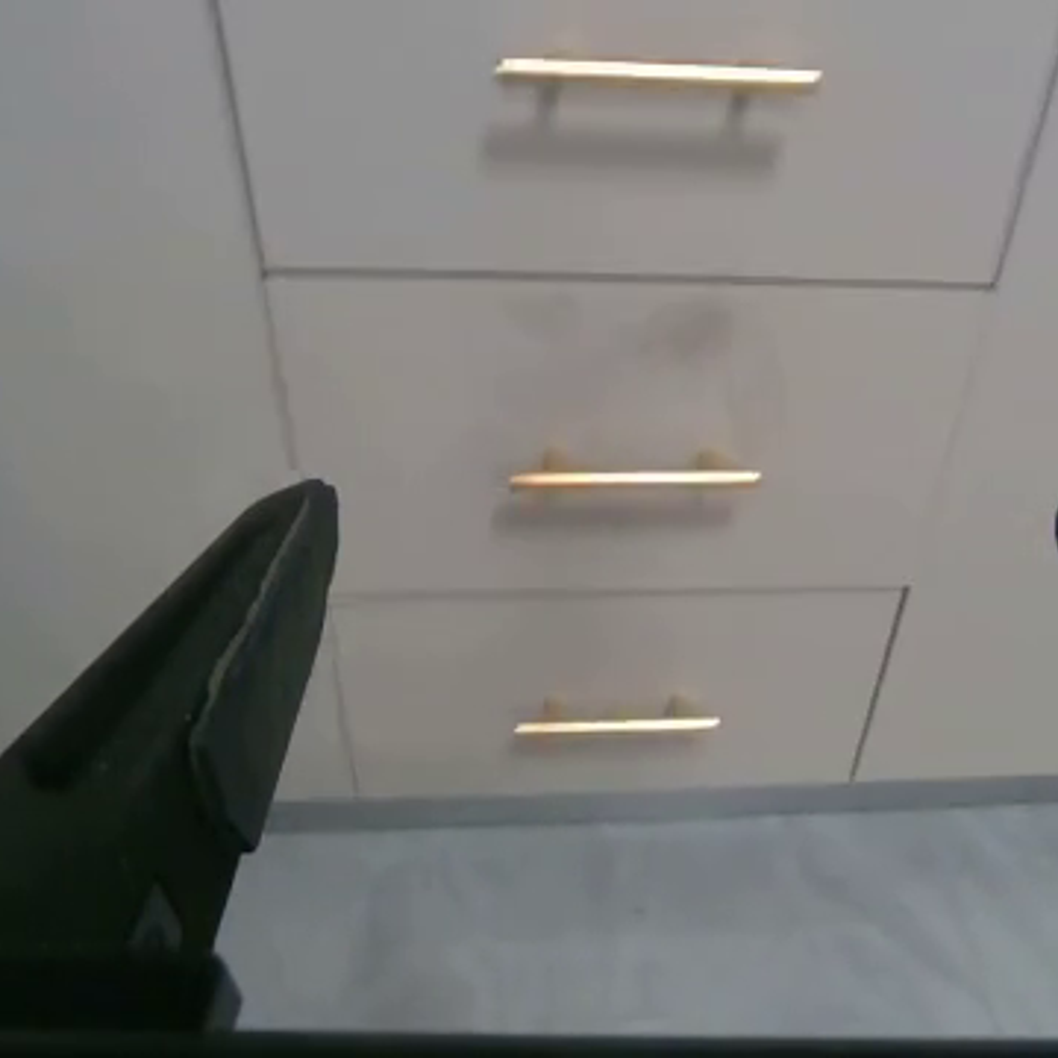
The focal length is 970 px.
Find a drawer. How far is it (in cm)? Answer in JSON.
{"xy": [424, 166], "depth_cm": 48.1}
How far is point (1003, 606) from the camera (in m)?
0.732
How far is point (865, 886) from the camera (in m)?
0.768
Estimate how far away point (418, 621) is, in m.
0.673
